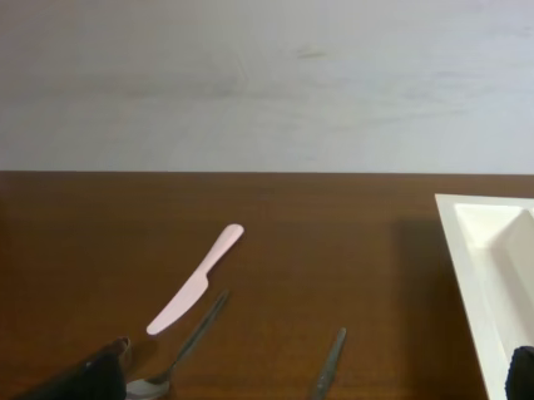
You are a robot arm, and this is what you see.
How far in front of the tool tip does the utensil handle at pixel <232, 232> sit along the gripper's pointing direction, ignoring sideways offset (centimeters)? around 33.8 cm
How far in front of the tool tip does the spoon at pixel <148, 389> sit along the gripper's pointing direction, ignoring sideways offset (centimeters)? around 13.1 cm
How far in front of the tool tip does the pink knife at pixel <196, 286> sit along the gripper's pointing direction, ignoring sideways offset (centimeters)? around 24.6 cm
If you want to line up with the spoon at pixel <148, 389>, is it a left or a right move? left
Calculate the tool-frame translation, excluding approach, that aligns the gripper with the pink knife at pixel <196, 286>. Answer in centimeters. left 11.5 cm and down 14.6 cm
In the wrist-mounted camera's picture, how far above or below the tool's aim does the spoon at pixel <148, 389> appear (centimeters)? down 15.2 cm
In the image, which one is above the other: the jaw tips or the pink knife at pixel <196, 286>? the pink knife at pixel <196, 286>
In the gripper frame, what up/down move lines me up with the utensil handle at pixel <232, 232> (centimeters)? down 13.6 cm
